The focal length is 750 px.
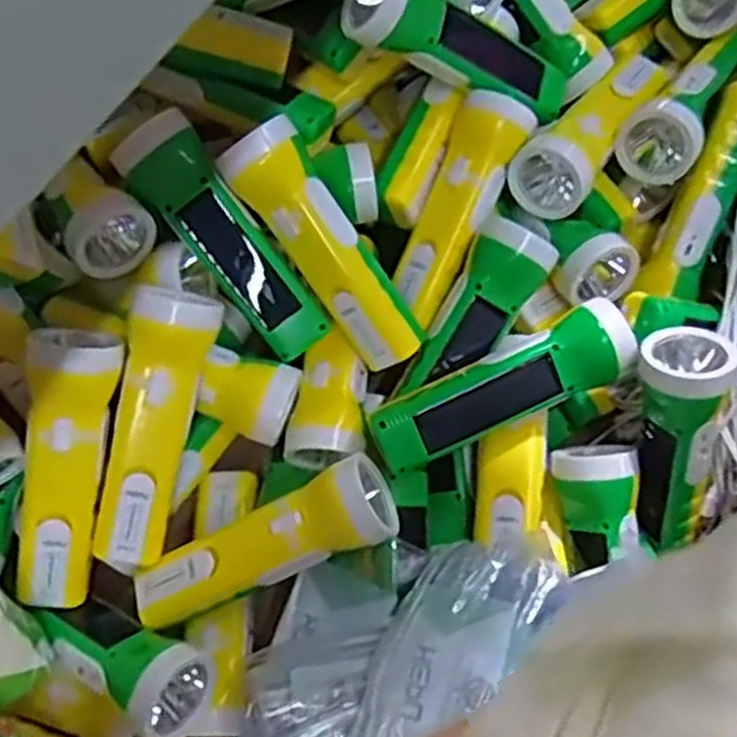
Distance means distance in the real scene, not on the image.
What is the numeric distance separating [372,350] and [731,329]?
0.752ft

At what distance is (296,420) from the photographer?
48.7 centimetres

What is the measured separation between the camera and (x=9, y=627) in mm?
413

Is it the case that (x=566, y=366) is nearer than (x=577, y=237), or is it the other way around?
(x=566, y=366)

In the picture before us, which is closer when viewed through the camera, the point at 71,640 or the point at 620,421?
the point at 71,640

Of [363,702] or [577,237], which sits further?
[577,237]

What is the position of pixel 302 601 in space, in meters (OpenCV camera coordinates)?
(-0.041, 0.145, 0.469)

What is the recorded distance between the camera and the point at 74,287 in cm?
48.1

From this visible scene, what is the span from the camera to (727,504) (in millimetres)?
493

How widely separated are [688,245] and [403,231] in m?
0.20

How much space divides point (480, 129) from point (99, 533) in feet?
1.16

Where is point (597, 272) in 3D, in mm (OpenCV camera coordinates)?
(152, -64, 502)

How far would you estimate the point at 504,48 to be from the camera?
49.7 cm

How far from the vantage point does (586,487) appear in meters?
0.47

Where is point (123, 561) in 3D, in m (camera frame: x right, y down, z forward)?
(-0.148, 0.117, 0.458)

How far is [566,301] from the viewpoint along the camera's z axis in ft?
1.67

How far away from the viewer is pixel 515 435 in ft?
1.58

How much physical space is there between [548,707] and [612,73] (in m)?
0.51

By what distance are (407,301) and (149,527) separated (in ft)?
0.72

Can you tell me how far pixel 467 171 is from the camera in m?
0.50

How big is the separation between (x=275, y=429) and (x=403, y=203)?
0.17 metres
